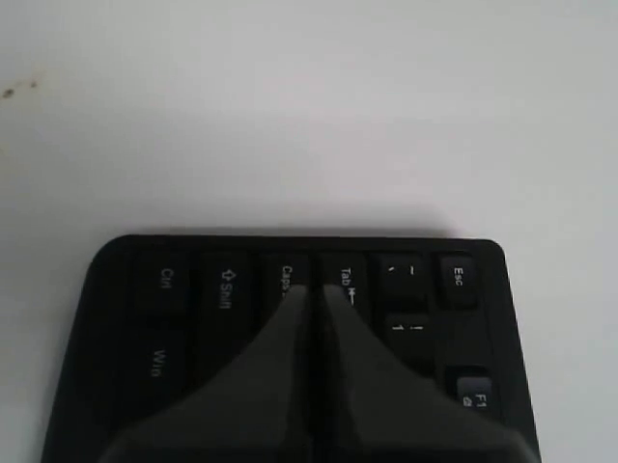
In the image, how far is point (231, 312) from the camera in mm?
144

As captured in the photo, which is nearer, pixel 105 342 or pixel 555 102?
pixel 105 342

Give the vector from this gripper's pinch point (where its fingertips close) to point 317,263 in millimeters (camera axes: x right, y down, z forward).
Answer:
(1, -17, 34)

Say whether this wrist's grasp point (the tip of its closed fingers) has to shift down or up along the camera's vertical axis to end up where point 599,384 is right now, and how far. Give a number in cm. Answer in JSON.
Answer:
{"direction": "down", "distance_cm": 2.7}

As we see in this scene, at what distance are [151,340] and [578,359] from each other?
146mm

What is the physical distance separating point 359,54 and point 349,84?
17mm

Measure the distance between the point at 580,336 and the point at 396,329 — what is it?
77 mm

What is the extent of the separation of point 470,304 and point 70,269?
13.2 centimetres

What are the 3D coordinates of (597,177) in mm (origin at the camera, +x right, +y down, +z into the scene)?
(122, -15, 203)

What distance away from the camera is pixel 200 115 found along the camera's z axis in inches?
7.44

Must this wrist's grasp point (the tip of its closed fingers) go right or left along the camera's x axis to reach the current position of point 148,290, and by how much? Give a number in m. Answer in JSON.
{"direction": "left", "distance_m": 0.050}

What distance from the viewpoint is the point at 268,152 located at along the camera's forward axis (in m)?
0.187

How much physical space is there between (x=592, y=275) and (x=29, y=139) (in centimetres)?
21.7

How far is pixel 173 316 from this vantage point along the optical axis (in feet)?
0.468

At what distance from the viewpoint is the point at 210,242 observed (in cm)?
15.6

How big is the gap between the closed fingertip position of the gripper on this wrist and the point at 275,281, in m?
0.033

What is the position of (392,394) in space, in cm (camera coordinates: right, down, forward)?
(1.2, 2.6, 6.8)

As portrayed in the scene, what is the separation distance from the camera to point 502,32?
0.228m

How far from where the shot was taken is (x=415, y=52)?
21.6 centimetres

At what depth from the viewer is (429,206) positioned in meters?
0.187

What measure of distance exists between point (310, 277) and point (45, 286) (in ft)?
0.284

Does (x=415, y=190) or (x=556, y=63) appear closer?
(x=415, y=190)

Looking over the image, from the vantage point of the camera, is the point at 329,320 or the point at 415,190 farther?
the point at 415,190

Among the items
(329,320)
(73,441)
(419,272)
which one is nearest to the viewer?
(329,320)

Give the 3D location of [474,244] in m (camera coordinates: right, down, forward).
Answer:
(0.057, 0.011, 0.165)

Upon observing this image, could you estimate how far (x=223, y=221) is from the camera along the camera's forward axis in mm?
173

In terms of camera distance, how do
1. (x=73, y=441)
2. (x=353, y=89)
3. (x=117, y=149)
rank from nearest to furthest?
(x=73, y=441), (x=117, y=149), (x=353, y=89)
